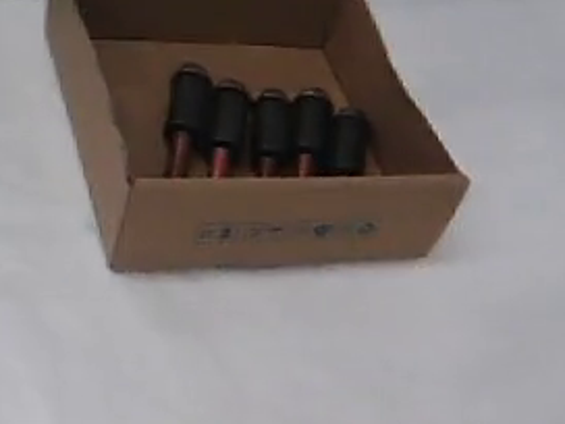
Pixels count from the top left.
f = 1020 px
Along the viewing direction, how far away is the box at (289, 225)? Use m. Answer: 0.419
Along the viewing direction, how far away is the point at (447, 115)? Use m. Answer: 0.552
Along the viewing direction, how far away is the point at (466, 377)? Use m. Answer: 0.432
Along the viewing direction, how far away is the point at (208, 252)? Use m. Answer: 0.420
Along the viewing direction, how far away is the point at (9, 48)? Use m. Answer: 0.486
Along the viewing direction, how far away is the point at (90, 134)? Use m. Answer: 0.423
